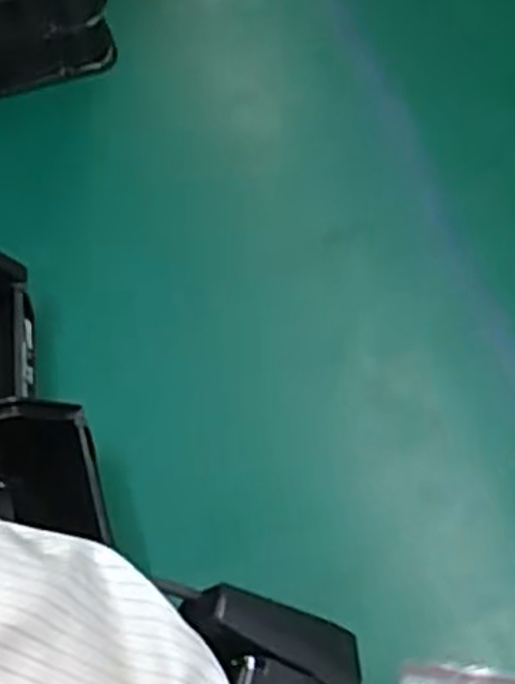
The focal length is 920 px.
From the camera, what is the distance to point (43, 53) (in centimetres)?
60.5

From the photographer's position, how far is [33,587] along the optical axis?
0.262 m

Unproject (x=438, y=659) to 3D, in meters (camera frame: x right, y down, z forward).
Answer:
(0.092, 0.161, 0.454)

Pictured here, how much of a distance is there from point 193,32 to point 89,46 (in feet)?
0.244

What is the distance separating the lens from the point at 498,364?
0.536m

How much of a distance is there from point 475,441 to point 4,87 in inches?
14.57

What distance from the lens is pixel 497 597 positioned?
0.474 m

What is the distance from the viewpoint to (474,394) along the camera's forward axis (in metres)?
0.525

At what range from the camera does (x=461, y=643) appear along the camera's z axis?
1.510ft

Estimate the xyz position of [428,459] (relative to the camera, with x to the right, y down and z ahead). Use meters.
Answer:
(0.095, 0.065, 0.506)

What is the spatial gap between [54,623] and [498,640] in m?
0.283

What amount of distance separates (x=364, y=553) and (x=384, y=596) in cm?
2.5

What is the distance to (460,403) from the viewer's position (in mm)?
520

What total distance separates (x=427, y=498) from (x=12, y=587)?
0.288 meters

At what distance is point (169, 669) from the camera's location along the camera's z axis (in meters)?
0.282

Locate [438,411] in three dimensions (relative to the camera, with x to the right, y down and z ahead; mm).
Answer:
(102, 40, 518)

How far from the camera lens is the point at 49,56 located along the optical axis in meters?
0.609
